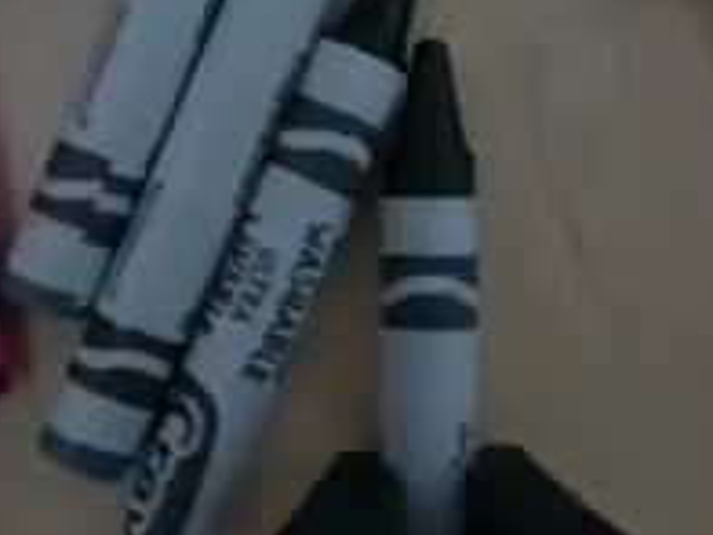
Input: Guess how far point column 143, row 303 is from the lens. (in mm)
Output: 101 millimetres.
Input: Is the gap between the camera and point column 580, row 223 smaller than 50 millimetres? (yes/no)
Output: No.
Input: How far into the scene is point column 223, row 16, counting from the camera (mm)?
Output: 101 millimetres.
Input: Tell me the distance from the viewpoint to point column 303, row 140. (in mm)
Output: 102 millimetres.
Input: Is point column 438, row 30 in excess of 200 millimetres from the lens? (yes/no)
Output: No.
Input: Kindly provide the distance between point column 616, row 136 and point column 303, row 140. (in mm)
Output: 29 millimetres.
